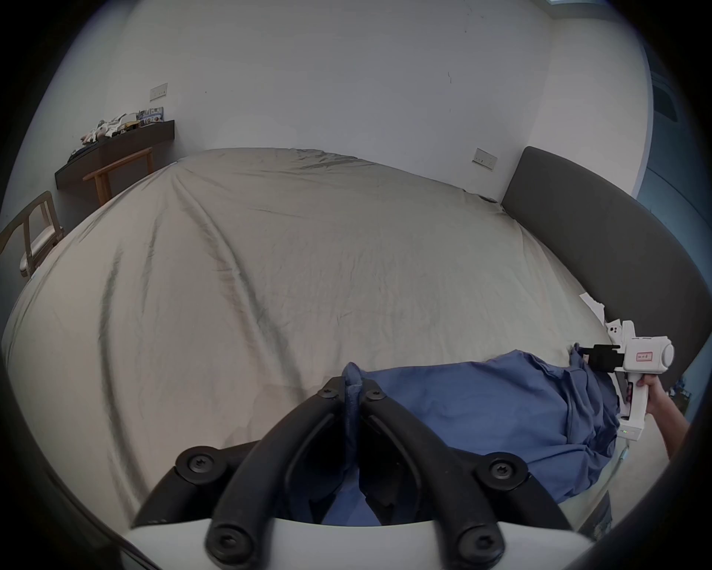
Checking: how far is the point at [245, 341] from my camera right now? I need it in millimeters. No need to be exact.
191 mm
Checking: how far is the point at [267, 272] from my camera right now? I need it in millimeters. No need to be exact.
269 mm
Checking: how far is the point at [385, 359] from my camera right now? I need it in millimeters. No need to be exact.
214 mm
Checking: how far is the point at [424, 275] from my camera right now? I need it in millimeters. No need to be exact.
342 mm
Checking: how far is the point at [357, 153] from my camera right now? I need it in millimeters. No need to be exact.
1038 mm
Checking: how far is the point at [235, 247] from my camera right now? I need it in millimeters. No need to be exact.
293 mm
